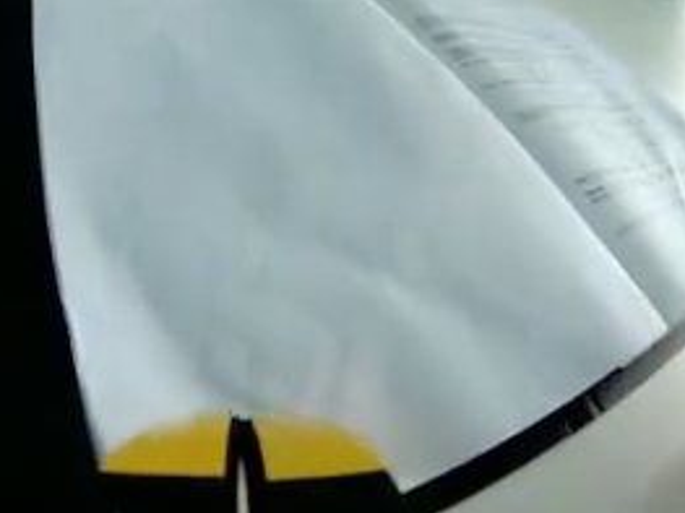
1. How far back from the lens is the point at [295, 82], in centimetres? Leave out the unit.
22.0
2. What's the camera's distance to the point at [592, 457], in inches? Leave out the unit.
5.9
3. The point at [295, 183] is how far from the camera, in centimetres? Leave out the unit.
18.2
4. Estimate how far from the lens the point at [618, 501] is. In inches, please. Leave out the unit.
5.5
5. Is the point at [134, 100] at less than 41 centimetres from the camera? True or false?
True.
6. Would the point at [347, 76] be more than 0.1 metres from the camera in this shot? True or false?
True.
